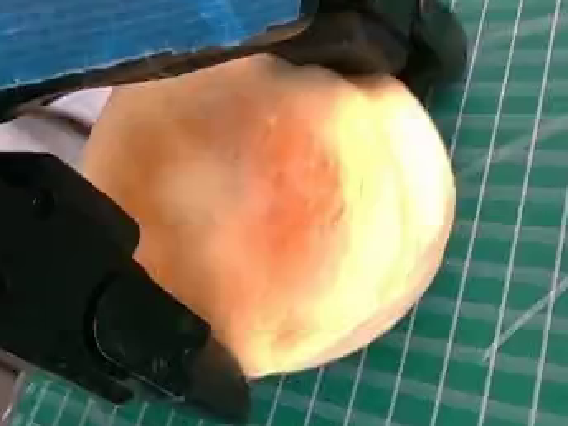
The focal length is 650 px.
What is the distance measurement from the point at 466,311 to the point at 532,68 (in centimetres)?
6.2

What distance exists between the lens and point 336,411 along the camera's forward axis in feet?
0.49

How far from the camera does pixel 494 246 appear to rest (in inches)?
5.70

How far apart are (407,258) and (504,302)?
0.03 m

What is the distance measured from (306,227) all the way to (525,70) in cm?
7.6

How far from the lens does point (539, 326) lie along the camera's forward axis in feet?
0.44

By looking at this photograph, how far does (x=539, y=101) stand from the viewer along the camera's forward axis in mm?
153

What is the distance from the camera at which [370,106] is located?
0.12 metres

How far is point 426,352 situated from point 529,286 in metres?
0.03

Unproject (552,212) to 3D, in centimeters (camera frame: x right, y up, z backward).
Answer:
(5.8, 0.0, -14.1)

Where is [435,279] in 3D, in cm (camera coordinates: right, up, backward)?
(3.4, -1.5, -14.9)

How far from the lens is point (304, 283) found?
123mm

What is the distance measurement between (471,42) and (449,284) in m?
0.07

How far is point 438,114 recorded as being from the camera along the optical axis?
16.5 cm

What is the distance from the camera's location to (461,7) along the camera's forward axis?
175mm

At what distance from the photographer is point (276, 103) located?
119 millimetres

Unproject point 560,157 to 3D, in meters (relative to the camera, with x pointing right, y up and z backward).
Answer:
(0.062, 0.012, -0.145)
